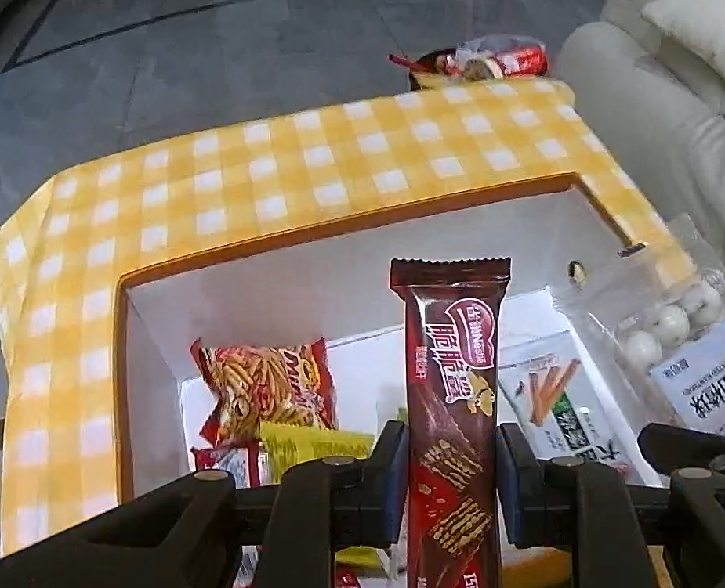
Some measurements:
* **estimated depth of the spot at x=33, y=366 (cm):** 42.9
* **the spot at x=519, y=220 vs the spot at x=179, y=550 nearer:** spot at x=179, y=550
* **which nearer the spot at x=48, y=216 vs the spot at x=386, y=5:** spot at x=48, y=216
* **the spot at x=305, y=324 → the spot at x=327, y=40 length (cm):** 149.3
* **the spot at x=327, y=40 range from camera (cm):** 166.3
